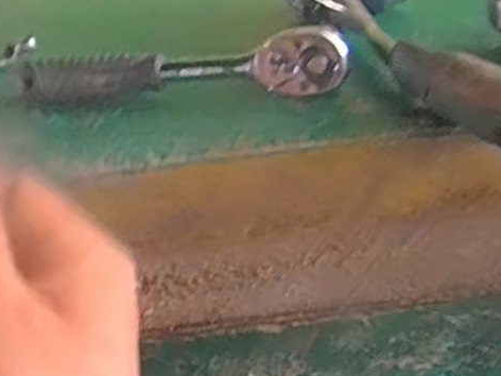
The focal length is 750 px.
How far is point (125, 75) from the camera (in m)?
0.41
